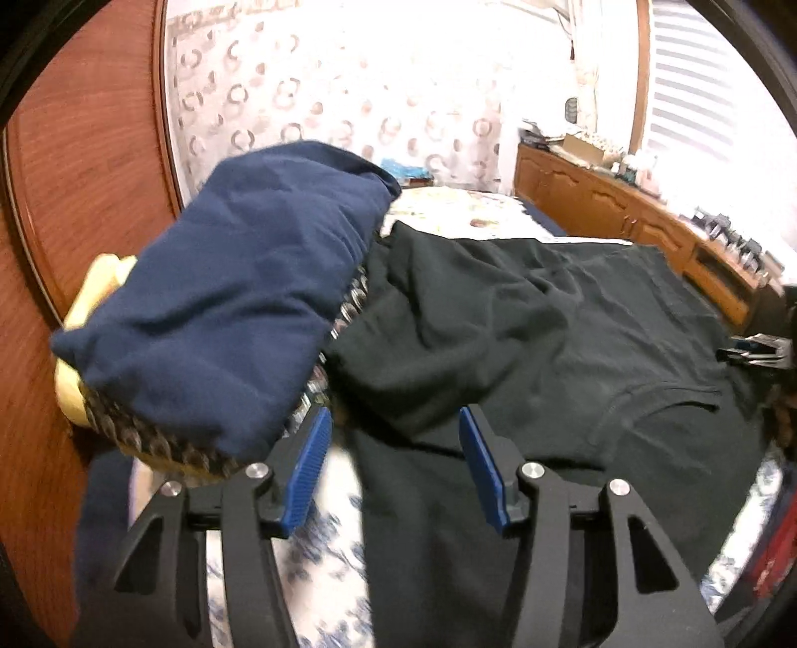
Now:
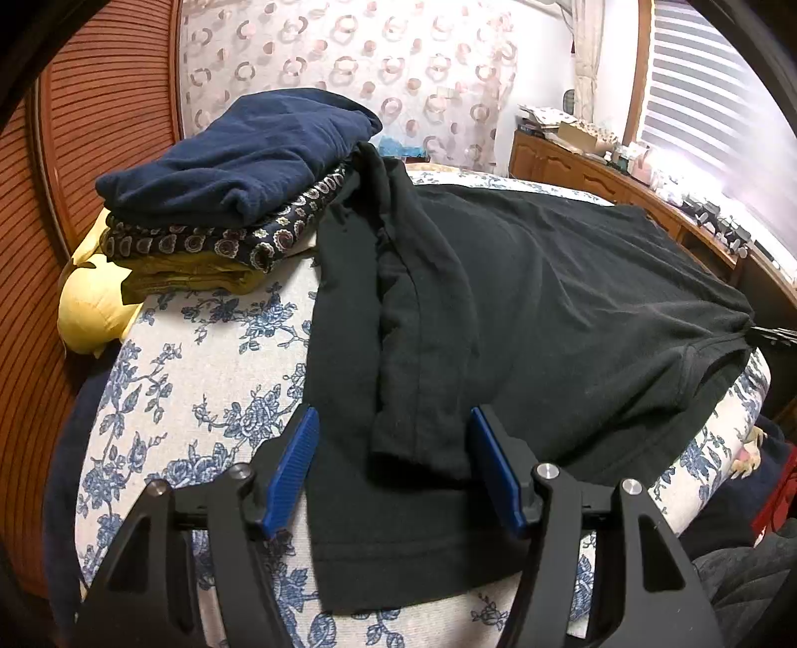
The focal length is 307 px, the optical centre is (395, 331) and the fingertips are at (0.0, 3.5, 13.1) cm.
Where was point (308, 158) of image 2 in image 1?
[319, 303]
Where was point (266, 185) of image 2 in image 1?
[266, 396]
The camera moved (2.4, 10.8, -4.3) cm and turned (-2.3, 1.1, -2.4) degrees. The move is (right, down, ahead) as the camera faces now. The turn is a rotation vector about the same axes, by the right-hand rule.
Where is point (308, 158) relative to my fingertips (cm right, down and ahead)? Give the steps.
Match in image 1: (319, 303)
Lens distortion: too large to triangulate
Estimated depth ≈ 20.0 cm
Right of the camera ≈ -6.6 cm
Down from the camera ≈ -13.2 cm
Offset = (right, down, depth) - fingertips = (-6.6, -13.2, 20.0) - (0.0, 3.5, 13.1) = (-6.6, -16.7, 6.9) cm
Between the fingers? no
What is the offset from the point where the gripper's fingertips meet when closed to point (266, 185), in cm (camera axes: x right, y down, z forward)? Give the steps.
Match in image 1: (266, 396)
Lens distortion: too large to triangulate
Estimated depth ≈ 15.7 cm
Right of the camera ≈ -7.7 cm
Down from the camera ≈ -8.7 cm
Offset = (right, down, depth) - fingertips = (-7.7, -8.7, 15.7) - (0.0, 3.5, 13.1) = (-7.7, -12.2, 2.6) cm
Between the fingers? no
